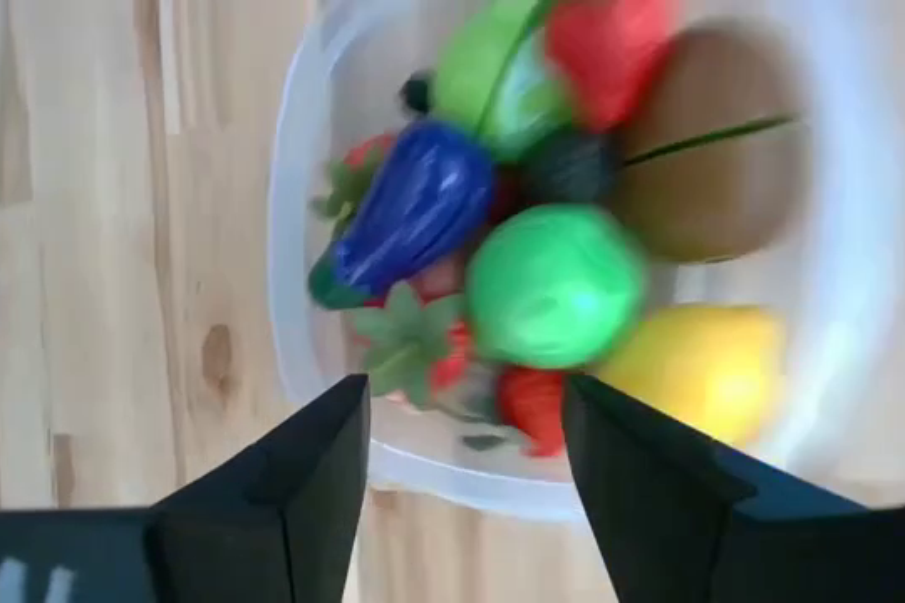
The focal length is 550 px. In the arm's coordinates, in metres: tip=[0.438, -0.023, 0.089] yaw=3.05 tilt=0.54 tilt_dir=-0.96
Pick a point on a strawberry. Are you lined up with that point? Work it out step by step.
Strawberry: pixel (605, 34)
Going straight down, the gripper lands at: (527, 374)
Error right in the image ≈ 0.024 m
Error up in the image ≈ 0.084 m
Image right, in the arm's axes = (cos(yaw), sin(yaw)) = (cos(3.05), sin(3.05)) = (-0.996, 0.091)
Image up, in the arm's axes = (-sin(yaw), cos(yaw)) = (-0.091, -0.996)
Move = error right × image right + error up × image up = 0.024 × (-0.996, 0.091) + 0.084 × (-0.091, -0.996) = (-0.032, -0.081) m
New position = tip + move = (0.438, -0.023) + (-0.032, -0.081) = (0.406, -0.104) m
Distance to move = √((-0.032)² + (-0.081)²) = 0.087 m
Lined up (within 0.02 m)? 0.087 ≥ 0.02, so no
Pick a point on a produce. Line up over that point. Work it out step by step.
Produce: pixel (553, 270)
Going straight down, the gripper lands at: (527, 374)
Error right in the image ≈ 0.010 m
Error up in the image ≈ 0.029 m
Image right, in the arm's axes = (cos(yaw), sin(yaw)) = (cos(3.05), sin(3.05)) = (-0.996, 0.091)
Image up, in the arm's axes = (-sin(yaw), cos(yaw)) = (-0.091, -0.996)
Move = error right × image right + error up × image up = 0.010 × (-0.996, 0.091) + 0.029 × (-0.091, -0.996) = (-0.013, -0.028) m
New position = tip + move = (0.438, -0.023) + (-0.013, -0.028) = (0.425, -0.051) m
Distance to move = √((-0.013)² + (-0.028)²) = 0.031 m
Already lined up (within 0.02 m)? 0.031 ≥ 0.02, so no
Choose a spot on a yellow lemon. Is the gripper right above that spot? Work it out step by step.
Yellow lemon: pixel (696, 362)
Going straight down, the gripper lands at: (527, 374)
Error right in the image ≈ 0.045 m
Error up in the image ≈ 0.005 m
Image right, in the arm's axes = (cos(yaw), sin(yaw)) = (cos(3.05), sin(3.05)) = (-0.996, 0.091)
Image up, in the arm's axes = (-sin(yaw), cos(yaw)) = (-0.091, -0.996)
Move = error right × image right + error up × image up = 0.045 × (-0.996, 0.091) + 0.005 × (-0.091, -0.996) = (-0.045, -0.001) m
New position = tip + move = (0.438, -0.023) + (-0.045, -0.001) = (0.393, -0.024) m
Distance to move = √((-0.045)² + (-0.001)²) = 0.045 m
Lined up (within 0.02 m)? 0.045 ≥ 0.02, so no
